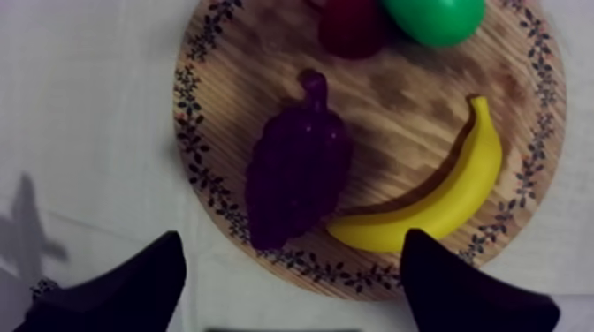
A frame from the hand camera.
Which side of centre would the banana appear on in a copy of this photo wrongly mirrored left-to-right twice, right or left?
Answer:
Right
Say someone nudges the banana straight away from the middle of the picture. Would it slide right or left?
Answer:
Right
